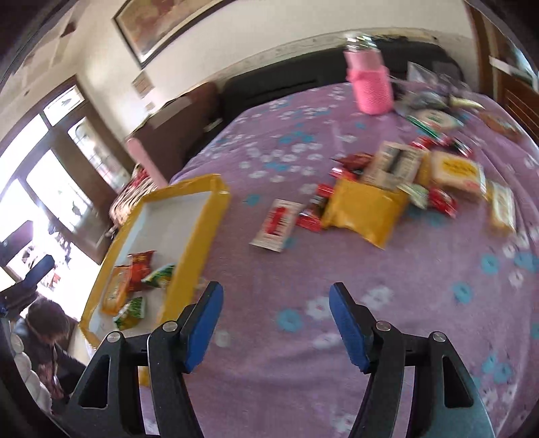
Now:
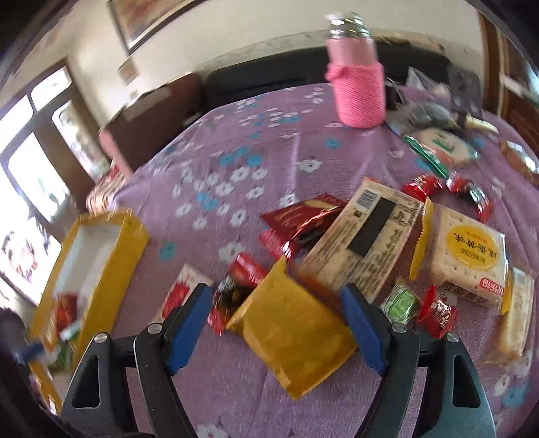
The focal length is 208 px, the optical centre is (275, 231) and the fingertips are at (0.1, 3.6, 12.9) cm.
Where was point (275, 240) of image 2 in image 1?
[342, 173]
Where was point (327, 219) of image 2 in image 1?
[369, 161]
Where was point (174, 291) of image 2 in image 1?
[274, 213]
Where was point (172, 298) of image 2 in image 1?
[274, 218]
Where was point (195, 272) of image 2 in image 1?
[286, 201]
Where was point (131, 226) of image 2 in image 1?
[220, 183]
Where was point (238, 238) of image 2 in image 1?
[311, 181]
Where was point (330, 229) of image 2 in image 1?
[373, 165]
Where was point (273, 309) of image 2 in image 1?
[355, 195]
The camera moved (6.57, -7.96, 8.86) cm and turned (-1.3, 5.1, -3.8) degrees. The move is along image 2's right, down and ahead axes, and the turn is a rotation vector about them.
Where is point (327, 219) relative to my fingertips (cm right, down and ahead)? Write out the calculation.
Match in image 1: (369, 161)
Lens distortion: too large to triangulate
Depth by eye ≈ 16.4 cm
Right of the camera ≈ 4.3 cm
Down from the camera ≈ -0.9 cm
Offset = (right, down, depth) - fingertips = (4.3, -0.9, 16.4) - (0.1, 3.6, 12.9) = (4.2, -4.5, 3.5) cm
Would the fingertips close on that exact spot? no
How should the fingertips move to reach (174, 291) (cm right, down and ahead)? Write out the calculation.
Match in image 1: (274, 213)
Lens distortion: too large to triangulate
Depth by eye ≈ 16.0 cm
Right of the camera ≈ -8.8 cm
Down from the camera ≈ 5.2 cm
Offset = (right, down, depth) - fingertips = (-8.8, 5.2, 16.0) - (0.1, 3.6, 12.9) = (-8.9, 1.6, 3.1) cm
Would the fingertips close on that exact spot? no
